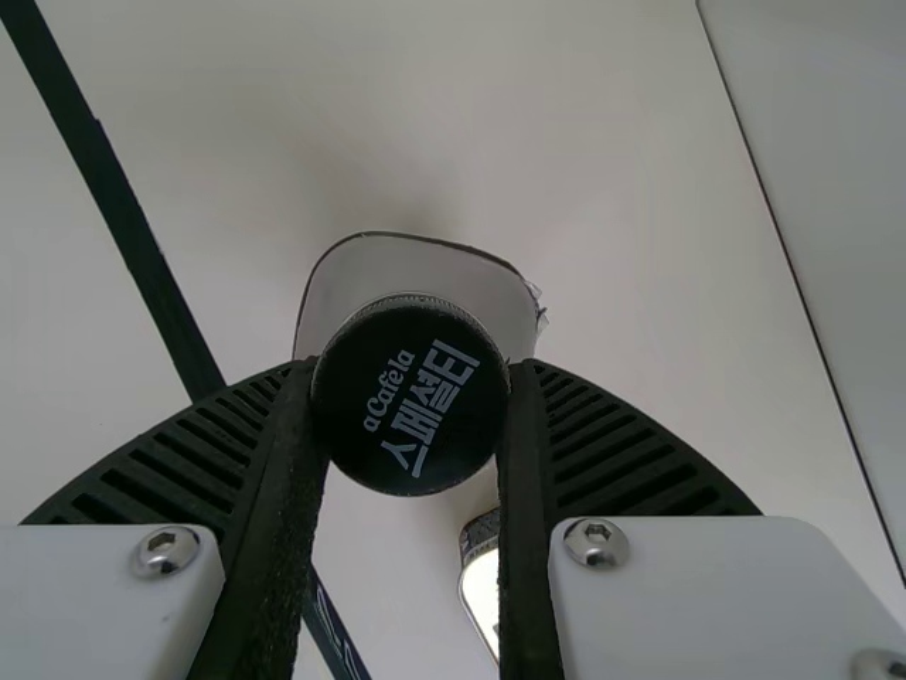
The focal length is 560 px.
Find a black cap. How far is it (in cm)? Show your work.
Pixel: (411, 383)
Edge pixels: (312, 394), (507, 394)
Apparent size = 507 - 312 = 195 px
Actual size ≈ 3.8 cm
Depth = focal length × actual size / apparent size = 560 × 3.8 / 195 = 10.9 cm
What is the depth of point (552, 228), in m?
0.289
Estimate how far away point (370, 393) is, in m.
0.107
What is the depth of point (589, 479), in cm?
8.2
